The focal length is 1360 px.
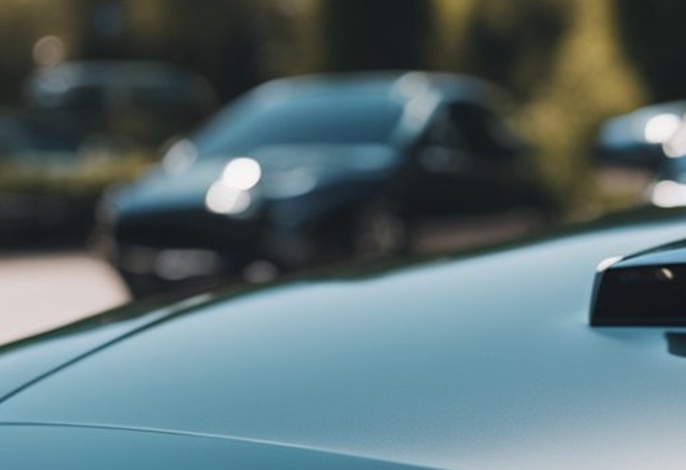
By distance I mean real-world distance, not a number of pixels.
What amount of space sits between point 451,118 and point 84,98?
22789mm

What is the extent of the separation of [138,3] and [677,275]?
38.2m

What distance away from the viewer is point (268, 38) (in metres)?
38.9

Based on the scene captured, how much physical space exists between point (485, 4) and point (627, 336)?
32741 mm

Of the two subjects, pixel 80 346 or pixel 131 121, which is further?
pixel 131 121

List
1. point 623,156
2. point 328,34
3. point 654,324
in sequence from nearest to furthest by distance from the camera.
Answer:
point 654,324
point 623,156
point 328,34

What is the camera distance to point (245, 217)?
7.69 m

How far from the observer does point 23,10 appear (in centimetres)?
4727

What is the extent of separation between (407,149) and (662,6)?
7818 millimetres

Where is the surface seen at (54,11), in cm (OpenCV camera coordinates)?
(-1066, -825, 5165)

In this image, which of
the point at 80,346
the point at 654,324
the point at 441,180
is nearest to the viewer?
the point at 654,324

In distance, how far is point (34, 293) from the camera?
37.4ft

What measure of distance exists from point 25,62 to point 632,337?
48474 mm

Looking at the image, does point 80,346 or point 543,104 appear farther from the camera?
point 543,104

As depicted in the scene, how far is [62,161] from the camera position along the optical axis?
16944 mm

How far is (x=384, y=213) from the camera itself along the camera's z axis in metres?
8.23

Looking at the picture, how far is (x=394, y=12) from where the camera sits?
20267 millimetres

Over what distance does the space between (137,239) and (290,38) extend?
1206 inches

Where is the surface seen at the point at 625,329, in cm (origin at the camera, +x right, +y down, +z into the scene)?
(25, 8, 118)

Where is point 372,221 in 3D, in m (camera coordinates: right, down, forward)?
(0.18, -0.08, 8.16)

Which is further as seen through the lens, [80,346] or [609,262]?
[80,346]

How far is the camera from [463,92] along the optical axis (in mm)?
9474

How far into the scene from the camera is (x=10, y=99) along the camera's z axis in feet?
153
